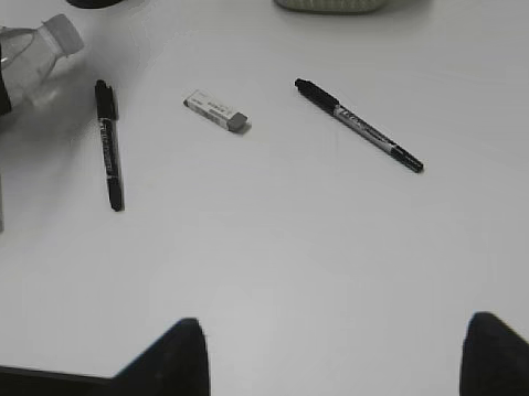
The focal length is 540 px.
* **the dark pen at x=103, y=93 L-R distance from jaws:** 19.2 cm left
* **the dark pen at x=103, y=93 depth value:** 46.5 cm
